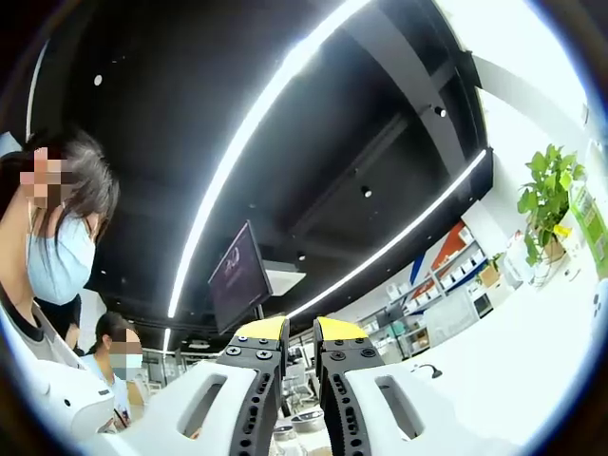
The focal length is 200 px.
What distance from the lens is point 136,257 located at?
8.767 ft

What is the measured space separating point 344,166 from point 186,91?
2.103 meters

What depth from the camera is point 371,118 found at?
2079mm

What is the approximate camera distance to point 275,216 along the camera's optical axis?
2.853 meters

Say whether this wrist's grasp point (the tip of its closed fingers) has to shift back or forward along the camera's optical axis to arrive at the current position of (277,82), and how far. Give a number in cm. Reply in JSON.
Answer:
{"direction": "forward", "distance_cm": 108.2}

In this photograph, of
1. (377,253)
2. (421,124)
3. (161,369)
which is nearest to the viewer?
(421,124)

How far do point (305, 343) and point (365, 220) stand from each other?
3.916 m

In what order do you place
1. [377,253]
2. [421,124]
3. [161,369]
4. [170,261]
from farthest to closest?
1. [161,369]
2. [377,253]
3. [170,261]
4. [421,124]

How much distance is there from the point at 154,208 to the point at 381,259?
184.16 inches

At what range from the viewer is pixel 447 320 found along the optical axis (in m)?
1.090

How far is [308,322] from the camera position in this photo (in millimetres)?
5500

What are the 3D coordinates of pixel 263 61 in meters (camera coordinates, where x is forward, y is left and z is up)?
(1.390, 0.364, 1.572)

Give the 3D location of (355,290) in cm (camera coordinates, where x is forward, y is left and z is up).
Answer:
(526.9, -150.0, -176.8)

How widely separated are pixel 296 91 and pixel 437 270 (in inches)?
194.42

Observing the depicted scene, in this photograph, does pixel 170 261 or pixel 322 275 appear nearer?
pixel 170 261

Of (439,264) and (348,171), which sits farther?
(439,264)

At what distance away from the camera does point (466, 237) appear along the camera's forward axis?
373.0cm

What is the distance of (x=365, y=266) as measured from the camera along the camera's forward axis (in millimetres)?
3894

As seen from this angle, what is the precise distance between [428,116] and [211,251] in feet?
12.559

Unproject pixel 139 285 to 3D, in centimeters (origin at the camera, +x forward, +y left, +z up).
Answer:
(317.1, 356.7, -128.3)

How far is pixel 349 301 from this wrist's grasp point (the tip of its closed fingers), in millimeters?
6185

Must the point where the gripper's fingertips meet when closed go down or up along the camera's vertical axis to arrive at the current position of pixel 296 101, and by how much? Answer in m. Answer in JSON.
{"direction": "up", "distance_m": 1.362}

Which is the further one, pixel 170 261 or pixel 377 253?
pixel 377 253

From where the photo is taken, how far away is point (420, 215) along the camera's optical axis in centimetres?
323.2

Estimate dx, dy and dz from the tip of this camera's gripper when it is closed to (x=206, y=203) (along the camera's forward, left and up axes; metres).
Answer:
(1.744, 0.983, 0.292)

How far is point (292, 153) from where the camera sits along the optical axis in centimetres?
223.2

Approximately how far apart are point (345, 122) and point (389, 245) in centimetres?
249.5
